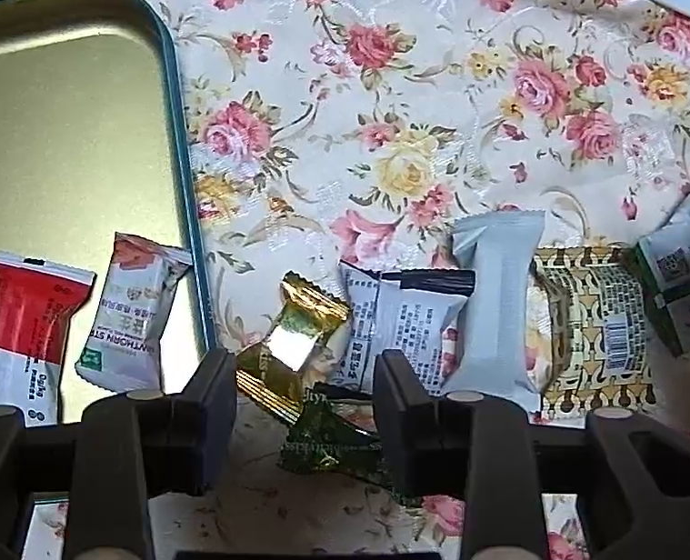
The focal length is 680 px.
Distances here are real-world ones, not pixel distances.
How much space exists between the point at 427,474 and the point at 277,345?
0.472 feet

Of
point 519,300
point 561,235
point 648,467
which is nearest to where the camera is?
point 648,467

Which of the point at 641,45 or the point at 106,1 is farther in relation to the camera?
the point at 641,45

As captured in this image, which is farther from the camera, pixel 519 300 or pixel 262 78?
pixel 262 78

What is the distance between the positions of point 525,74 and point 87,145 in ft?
0.632

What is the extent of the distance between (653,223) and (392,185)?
11.9cm

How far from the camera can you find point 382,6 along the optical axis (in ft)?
0.925

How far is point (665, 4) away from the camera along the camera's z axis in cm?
28.1

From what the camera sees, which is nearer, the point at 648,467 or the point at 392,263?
the point at 648,467

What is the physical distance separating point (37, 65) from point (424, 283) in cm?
18.9

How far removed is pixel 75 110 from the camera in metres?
0.264

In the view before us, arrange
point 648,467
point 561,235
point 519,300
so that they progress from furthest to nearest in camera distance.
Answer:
point 561,235
point 519,300
point 648,467

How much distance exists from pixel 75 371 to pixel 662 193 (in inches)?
10.24

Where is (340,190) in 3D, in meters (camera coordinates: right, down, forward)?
(-0.002, -0.036, 0.271)

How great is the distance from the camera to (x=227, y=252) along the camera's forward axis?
0.864ft

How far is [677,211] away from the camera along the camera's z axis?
0.267 metres

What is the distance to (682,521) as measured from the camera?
66 mm

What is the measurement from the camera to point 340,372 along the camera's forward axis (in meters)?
0.244

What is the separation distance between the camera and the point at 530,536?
0.069 metres

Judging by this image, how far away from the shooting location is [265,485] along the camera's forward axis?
9.83 inches

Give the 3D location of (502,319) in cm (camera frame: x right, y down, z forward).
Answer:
(5.8, 1.5, 24.5)

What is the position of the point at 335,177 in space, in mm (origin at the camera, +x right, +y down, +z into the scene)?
(-4, -41, 271)

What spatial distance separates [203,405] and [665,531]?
75 mm
